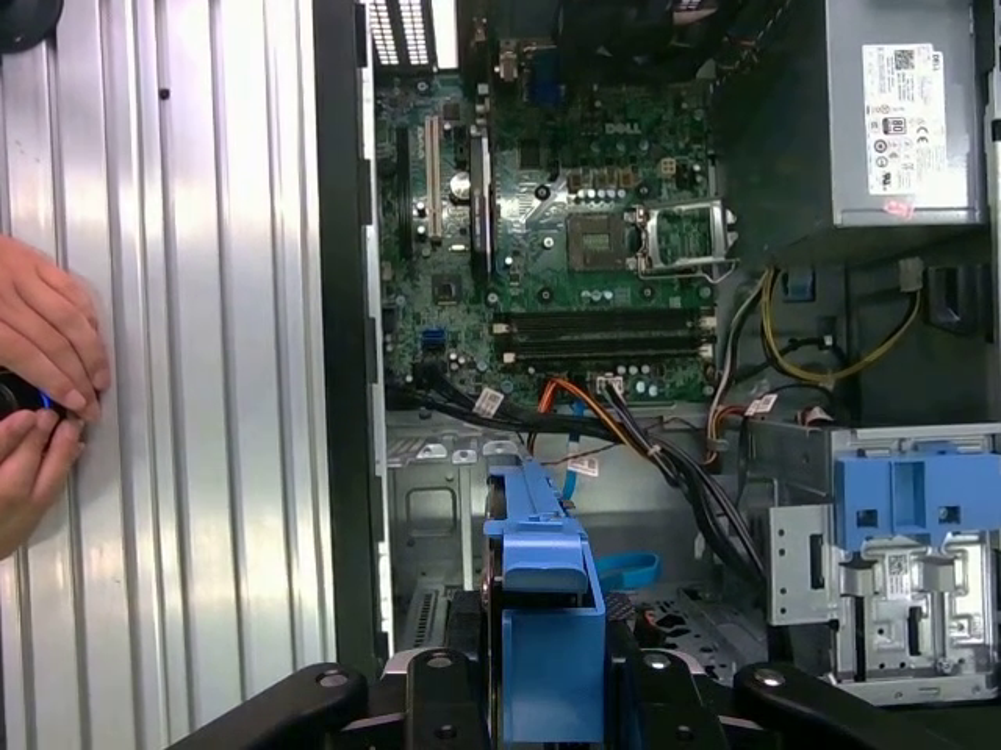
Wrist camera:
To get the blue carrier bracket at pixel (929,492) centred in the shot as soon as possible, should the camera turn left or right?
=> Right.
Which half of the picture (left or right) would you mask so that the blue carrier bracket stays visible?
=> Left.
